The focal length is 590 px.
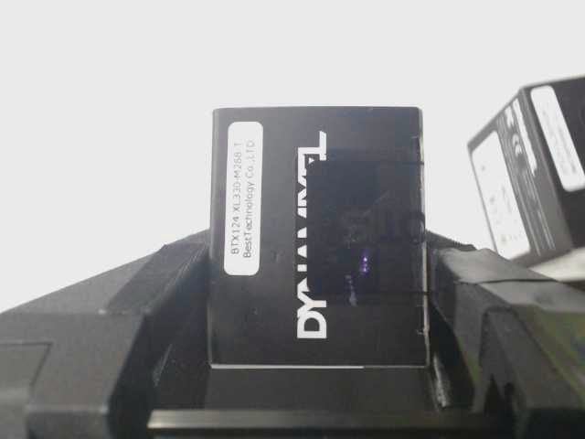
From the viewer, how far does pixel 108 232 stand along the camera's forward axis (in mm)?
246

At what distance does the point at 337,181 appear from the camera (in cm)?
12.8

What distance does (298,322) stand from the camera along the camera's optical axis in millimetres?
124

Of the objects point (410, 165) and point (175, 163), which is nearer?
point (410, 165)

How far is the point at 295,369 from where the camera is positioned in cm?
12.3

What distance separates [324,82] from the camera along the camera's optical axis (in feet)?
0.848

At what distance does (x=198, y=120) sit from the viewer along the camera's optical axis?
0.253 metres

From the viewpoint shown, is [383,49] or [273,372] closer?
[273,372]

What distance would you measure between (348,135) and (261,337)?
0.047 m

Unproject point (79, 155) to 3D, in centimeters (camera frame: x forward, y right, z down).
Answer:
(25.8, -9.1, -3.1)

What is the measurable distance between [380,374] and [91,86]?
20.3 cm

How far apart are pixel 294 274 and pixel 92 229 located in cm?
14.7

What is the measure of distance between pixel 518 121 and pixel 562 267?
2.05 inches

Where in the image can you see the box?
(314, 229)

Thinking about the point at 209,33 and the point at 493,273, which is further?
the point at 209,33

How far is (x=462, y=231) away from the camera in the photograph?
0.244 metres

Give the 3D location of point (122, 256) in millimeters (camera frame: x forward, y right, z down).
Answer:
(243, -68, 12)

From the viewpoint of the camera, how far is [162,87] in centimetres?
26.0
